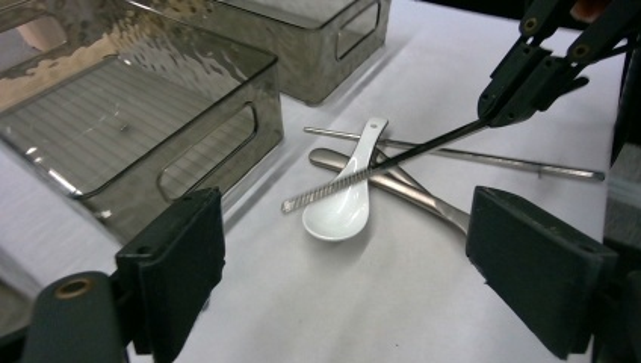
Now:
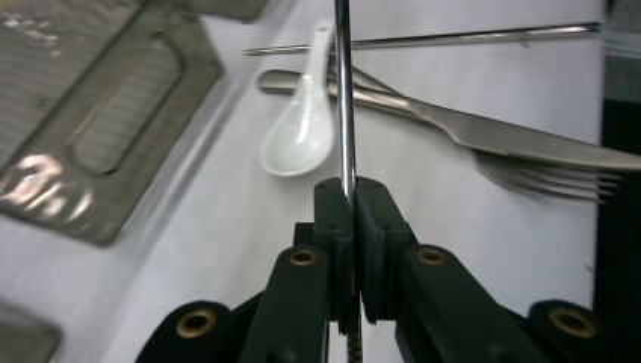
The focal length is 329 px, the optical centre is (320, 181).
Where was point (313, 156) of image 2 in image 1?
[347, 228]
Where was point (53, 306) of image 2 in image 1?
hidden
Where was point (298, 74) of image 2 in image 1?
[347, 157]
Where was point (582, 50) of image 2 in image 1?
[589, 193]
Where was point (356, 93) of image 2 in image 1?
[393, 184]
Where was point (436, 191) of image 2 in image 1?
[449, 284]
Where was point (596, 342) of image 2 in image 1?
on the gripper
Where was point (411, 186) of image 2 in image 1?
[428, 275]
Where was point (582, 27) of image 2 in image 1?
[590, 174]
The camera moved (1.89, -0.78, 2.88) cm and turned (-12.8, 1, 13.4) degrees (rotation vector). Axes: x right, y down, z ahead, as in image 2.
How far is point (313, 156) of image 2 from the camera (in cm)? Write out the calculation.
Same point in image 1: (347, 228)
Lens distortion: small
Without the rotation = (347, 228) rotated by (12.8, -1, -13.4) degrees = (343, 148)
Shift in x = 343 - 313 = 30 px
Pixels from centre = 343 - 320 = 23 px
Depth = (focal length × move right - pixels from centre × move ahead) / shift = (329 × 1.89 - 23 × 2.88) / 30 = (621.81 - 66.24) / 30 = 555.57 / 30 = 18.5 cm
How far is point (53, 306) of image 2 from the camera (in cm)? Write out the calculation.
Same point in image 1: hidden, so can't triangulate
Depth ≈ 18.2 cm
